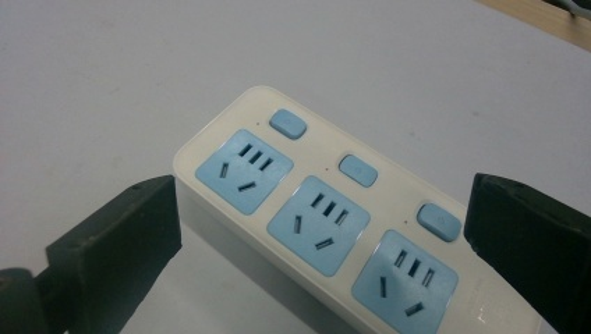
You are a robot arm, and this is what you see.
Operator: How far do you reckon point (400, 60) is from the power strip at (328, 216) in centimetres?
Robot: 15.1 cm
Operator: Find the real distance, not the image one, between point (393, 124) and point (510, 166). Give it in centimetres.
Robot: 7.5 cm
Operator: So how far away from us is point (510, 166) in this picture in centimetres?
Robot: 18.5 cm
